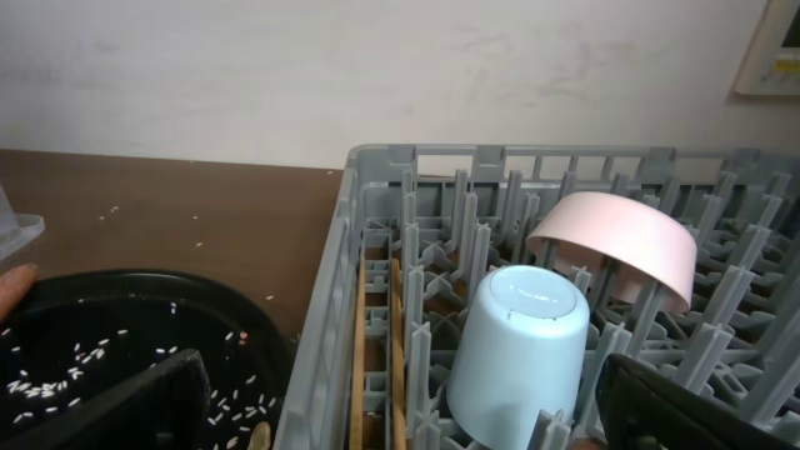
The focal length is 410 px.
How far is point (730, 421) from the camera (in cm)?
6.2
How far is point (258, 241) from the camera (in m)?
0.469
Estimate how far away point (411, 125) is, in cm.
61.1
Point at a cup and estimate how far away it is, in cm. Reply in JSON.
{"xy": [519, 338], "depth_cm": 19.7}
